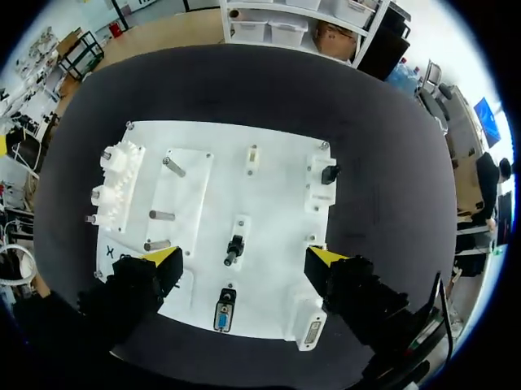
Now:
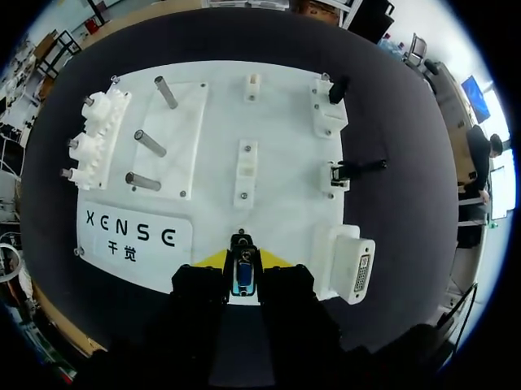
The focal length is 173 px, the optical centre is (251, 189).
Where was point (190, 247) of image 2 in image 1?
[191, 290]
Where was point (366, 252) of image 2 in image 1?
[317, 320]
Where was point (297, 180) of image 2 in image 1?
[280, 251]
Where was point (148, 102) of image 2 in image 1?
[160, 162]
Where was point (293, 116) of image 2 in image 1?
[285, 192]
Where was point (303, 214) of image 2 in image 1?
[281, 277]
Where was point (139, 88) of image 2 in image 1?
[152, 143]
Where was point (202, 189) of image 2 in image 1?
[203, 250]
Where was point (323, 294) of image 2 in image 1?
[287, 336]
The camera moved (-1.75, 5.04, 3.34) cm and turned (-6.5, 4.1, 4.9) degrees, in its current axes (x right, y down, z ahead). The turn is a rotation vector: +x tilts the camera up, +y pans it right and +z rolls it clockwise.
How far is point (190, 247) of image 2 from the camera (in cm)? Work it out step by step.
Same point in image 1: (191, 290)
Lens distortion: too large to triangulate
Depth by eye ≈ 13.4 cm
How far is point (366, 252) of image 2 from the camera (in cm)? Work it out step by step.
Same point in image 1: (317, 320)
Lens distortion: too large to triangulate
Depth by eye ≈ 8.6 cm
